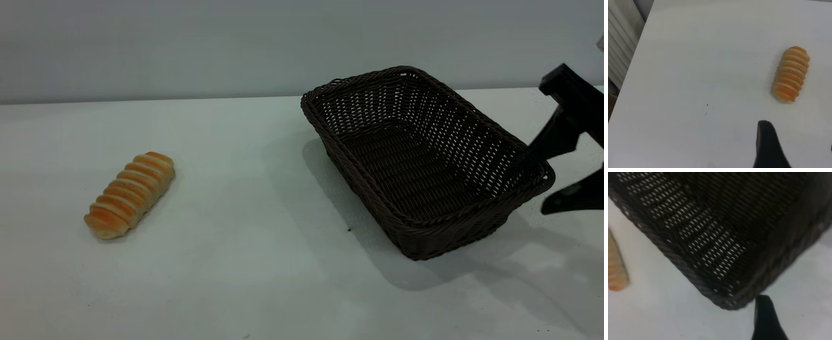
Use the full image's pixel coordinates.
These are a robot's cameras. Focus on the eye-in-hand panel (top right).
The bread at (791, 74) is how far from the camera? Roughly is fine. 48 cm
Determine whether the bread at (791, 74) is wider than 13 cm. no
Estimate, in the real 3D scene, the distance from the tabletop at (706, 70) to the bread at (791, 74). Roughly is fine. 20 cm
